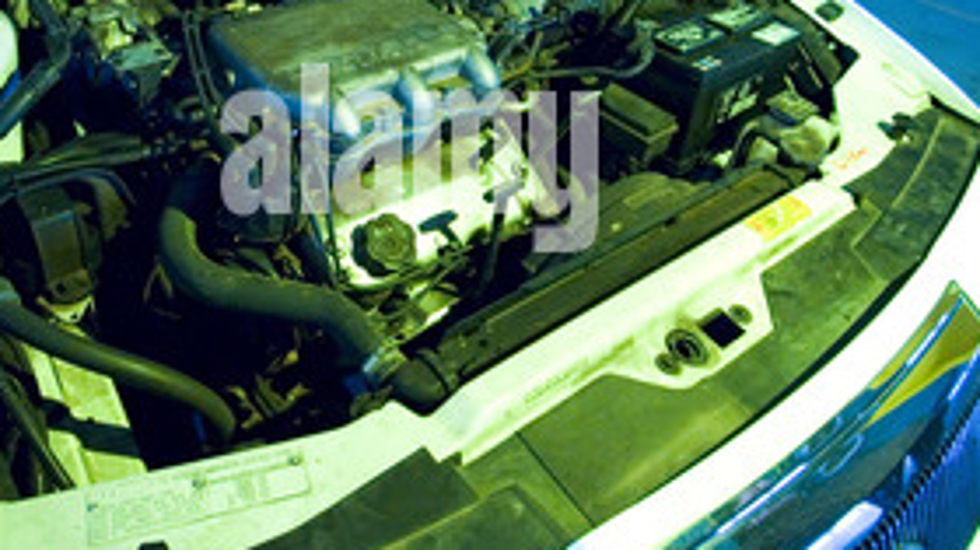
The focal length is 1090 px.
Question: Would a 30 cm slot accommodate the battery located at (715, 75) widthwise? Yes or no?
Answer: yes

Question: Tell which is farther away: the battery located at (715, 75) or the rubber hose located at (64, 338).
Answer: Between the rubber hose located at (64, 338) and the battery located at (715, 75), the one that lies farther from the camera is the battery.

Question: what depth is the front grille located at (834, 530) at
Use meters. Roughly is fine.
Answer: The front grille located at (834, 530) is at a depth of 0.97 m.

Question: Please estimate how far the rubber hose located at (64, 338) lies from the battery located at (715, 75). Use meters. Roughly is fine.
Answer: A string stretched from the rubber hose located at (64, 338) to the battery located at (715, 75) would measure 0.80 m.

